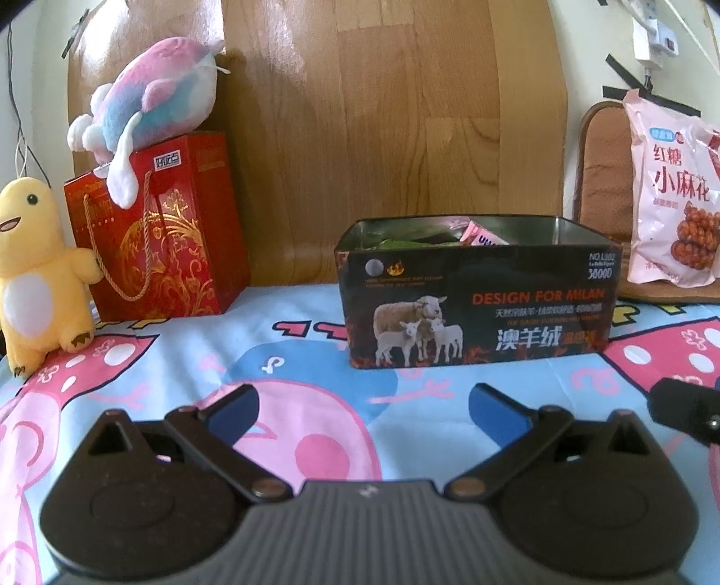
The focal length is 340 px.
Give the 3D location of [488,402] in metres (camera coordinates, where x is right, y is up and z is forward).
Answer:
(0.046, -0.036, 0.119)

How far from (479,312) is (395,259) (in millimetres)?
62

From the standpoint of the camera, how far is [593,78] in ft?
0.902

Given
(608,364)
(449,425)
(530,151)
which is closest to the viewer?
(449,425)

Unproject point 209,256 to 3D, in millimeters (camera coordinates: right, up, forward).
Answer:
(-160, 54, 309)

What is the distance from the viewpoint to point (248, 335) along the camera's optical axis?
0.916 feet

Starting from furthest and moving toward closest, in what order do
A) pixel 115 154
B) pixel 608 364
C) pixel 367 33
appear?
1. pixel 367 33
2. pixel 115 154
3. pixel 608 364

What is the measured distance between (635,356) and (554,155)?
0.848ft

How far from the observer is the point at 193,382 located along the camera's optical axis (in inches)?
8.68

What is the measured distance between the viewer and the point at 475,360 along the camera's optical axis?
21.6cm

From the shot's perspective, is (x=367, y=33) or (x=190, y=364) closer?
(x=190, y=364)

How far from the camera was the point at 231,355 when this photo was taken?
25.1 centimetres

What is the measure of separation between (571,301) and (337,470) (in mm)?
176

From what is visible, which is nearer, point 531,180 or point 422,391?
point 422,391

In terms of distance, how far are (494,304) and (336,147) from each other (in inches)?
10.33

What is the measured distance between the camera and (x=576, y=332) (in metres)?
0.201

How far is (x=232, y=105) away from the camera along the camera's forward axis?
0.330 metres

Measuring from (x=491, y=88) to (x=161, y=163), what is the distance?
353 mm

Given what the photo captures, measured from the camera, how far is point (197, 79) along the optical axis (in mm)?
246

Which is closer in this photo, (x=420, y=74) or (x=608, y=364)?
(x=608, y=364)

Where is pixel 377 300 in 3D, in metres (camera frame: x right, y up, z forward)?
(0.006, 0.006, 0.204)

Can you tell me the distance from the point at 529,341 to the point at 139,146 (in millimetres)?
381

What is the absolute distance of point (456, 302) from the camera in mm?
199
